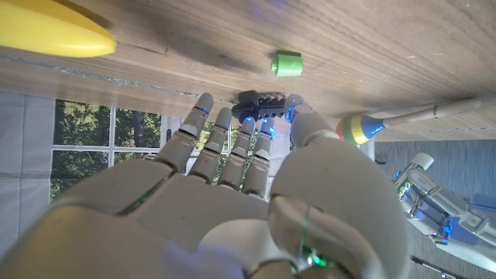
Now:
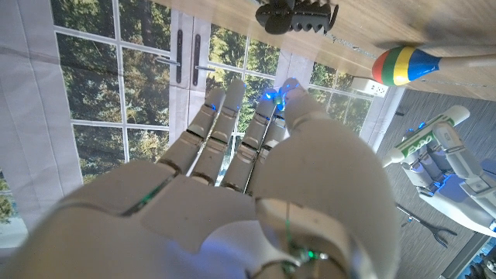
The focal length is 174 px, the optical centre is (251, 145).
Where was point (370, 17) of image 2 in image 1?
[318, 101]
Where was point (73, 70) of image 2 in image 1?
[62, 181]
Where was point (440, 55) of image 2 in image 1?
[382, 117]
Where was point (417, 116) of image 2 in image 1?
[397, 162]
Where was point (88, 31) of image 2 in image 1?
[85, 144]
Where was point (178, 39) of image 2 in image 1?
[167, 137]
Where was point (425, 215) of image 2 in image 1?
[457, 269]
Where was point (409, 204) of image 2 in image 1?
[433, 258]
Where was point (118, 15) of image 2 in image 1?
[114, 127]
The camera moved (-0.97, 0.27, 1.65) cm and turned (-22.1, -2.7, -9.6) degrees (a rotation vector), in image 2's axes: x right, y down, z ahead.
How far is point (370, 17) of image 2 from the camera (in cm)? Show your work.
In image 1: (318, 101)
Lens distortion: small, but non-square pixels can throw off triangulation
Depth by eye ≈ 22.0 cm
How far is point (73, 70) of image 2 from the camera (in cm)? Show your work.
In image 1: (62, 181)
Lens distortion: small, but non-square pixels can throw off triangulation
Depth by eye ≈ 40.9 cm
